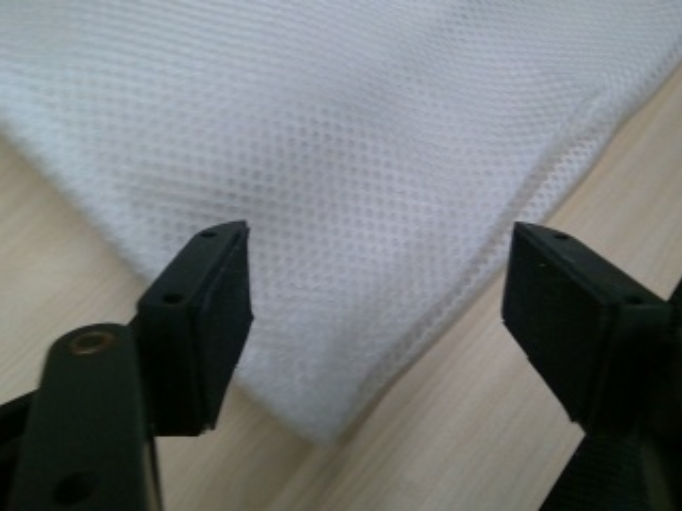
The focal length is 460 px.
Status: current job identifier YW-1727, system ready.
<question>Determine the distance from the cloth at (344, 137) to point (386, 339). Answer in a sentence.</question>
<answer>They're about 7.7cm apart.</answer>
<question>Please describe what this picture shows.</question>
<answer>A white, mesh-textured fabric lies on a light wood-grain surface, with two black gripper jaws visible on the left and right.</answer>
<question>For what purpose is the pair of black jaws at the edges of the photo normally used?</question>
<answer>Gripping and holding objects</answer>
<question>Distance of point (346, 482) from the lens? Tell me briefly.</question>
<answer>Somewhere near 14.8cm.</answer>
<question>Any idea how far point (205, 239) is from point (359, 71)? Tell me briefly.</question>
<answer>Looks like 11.8cm.</answer>
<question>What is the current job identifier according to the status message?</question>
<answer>The current job identifier is YW-1727.</answer>
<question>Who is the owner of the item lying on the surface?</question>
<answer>The photo does not indicate who owns it.</answer>
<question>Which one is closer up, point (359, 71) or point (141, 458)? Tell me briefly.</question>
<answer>Point (141, 458), I think.</answer>
